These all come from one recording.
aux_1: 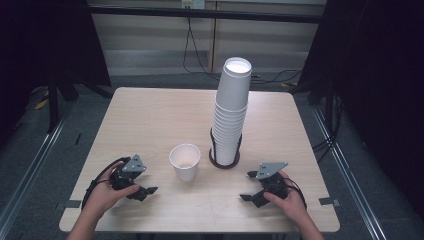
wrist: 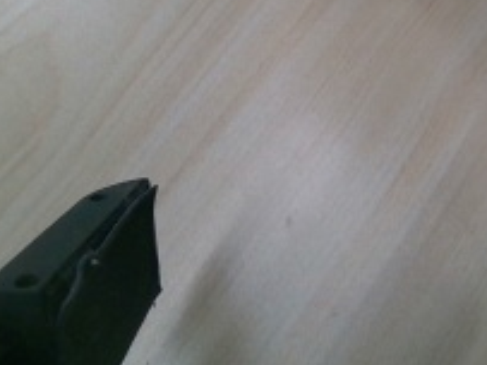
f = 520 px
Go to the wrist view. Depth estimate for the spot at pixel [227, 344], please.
About 124 millimetres
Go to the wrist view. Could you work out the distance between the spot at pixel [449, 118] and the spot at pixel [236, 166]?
About 59 millimetres
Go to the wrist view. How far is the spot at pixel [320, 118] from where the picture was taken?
About 141 millimetres
